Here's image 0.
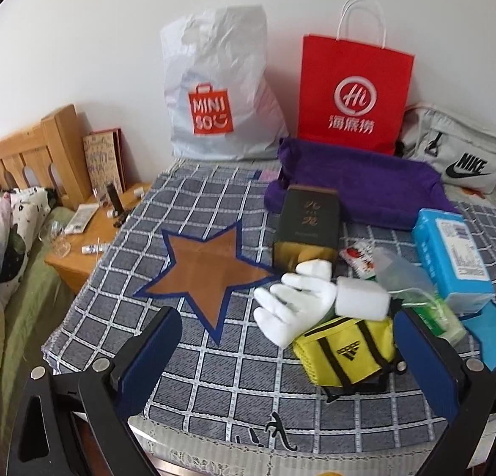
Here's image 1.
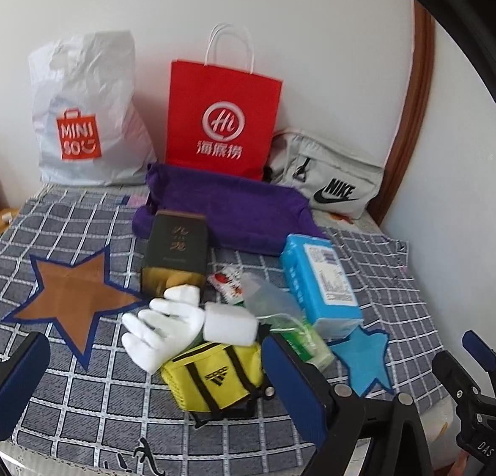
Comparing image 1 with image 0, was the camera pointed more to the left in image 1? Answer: no
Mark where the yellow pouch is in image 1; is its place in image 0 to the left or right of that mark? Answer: right
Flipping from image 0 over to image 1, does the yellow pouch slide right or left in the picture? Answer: left
